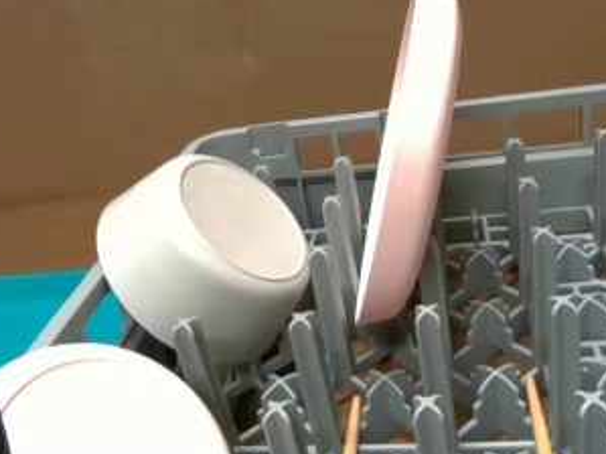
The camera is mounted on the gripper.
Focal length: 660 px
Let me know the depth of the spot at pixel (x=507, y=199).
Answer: 44.2 cm
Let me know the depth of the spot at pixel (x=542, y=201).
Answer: 46.0 cm
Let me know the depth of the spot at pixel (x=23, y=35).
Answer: 62.5 cm
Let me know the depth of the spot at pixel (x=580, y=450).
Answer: 22.0 cm
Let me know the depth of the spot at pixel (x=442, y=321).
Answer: 27.5 cm
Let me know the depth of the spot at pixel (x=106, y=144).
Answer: 67.3 cm
